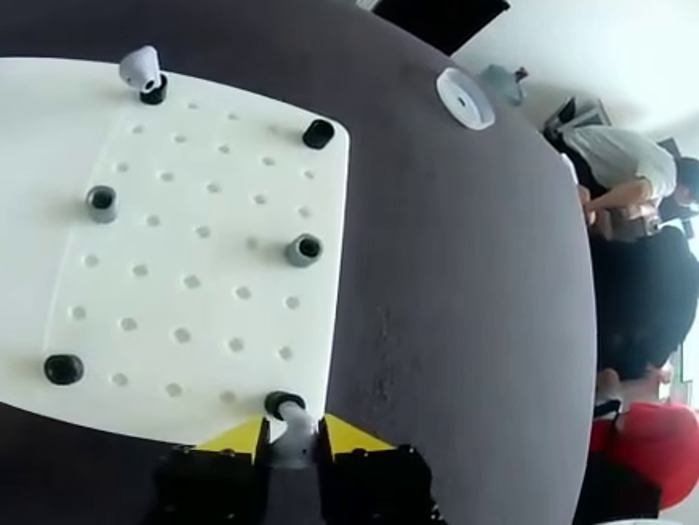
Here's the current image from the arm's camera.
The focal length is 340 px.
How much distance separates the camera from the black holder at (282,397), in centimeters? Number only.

11.5

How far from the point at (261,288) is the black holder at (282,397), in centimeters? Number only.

4.3

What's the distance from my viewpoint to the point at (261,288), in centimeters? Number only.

12.8

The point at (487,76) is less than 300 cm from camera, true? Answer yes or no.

Yes

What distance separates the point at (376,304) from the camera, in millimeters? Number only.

161

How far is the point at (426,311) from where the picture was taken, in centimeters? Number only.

17.7

